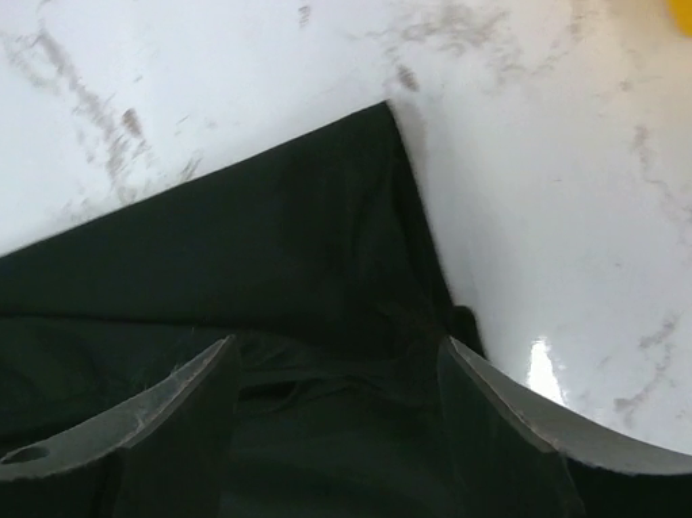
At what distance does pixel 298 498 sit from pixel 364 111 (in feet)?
0.52

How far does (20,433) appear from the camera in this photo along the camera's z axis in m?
0.24

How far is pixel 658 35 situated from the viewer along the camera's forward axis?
0.652ft

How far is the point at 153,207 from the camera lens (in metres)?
0.24

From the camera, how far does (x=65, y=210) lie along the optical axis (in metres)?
0.25

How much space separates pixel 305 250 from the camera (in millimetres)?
219

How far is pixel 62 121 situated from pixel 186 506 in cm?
22.3

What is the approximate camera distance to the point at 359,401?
0.21 m

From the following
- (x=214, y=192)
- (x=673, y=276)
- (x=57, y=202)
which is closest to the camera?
(x=673, y=276)

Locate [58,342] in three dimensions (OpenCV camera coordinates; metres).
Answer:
(-0.130, 0.038, 0.236)

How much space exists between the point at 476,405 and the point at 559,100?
145 mm

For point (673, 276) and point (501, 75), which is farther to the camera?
point (501, 75)

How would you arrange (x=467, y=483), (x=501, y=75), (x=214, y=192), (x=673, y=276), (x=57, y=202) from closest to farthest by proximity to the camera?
(x=467, y=483)
(x=673, y=276)
(x=501, y=75)
(x=214, y=192)
(x=57, y=202)

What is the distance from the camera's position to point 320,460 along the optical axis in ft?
0.68

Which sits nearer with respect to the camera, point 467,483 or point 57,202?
point 467,483

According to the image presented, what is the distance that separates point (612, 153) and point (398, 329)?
104 mm

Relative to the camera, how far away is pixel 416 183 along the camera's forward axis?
21.3cm

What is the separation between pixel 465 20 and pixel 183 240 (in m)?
0.15

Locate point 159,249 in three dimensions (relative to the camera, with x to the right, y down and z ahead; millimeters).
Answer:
(-83, -4, 234)

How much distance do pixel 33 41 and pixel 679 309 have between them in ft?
1.02

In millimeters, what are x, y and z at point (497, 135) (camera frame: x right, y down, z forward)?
(59, -48, 209)

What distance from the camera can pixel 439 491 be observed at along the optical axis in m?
0.20

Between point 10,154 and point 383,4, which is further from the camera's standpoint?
point 10,154
